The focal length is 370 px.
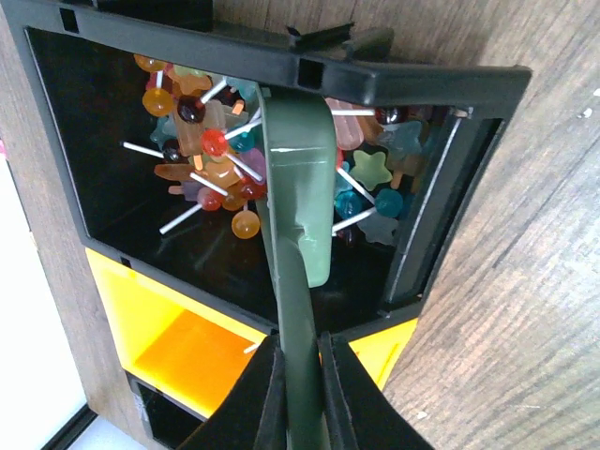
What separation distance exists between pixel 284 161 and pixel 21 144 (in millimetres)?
327

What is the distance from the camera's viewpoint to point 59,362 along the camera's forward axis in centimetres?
61.0

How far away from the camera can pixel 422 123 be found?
153 millimetres

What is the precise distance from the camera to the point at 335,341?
8.5cm

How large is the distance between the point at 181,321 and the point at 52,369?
0.470 m

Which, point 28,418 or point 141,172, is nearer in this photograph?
point 141,172

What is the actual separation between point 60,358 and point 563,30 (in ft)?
2.458

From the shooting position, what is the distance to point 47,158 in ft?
1.038

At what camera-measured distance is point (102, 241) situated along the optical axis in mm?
199

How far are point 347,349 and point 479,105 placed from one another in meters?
0.081

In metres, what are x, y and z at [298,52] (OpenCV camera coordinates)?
(0.000, -0.047, 0.100)

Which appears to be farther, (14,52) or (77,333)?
(77,333)

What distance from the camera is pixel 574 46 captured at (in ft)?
0.428

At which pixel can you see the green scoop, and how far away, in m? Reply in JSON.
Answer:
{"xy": [297, 187], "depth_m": 0.117}

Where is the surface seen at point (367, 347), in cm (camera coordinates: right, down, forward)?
(3.1, 5.5, 16.4)

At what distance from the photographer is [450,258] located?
197 millimetres

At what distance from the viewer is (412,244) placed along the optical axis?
13.3cm

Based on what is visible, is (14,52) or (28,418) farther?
(28,418)
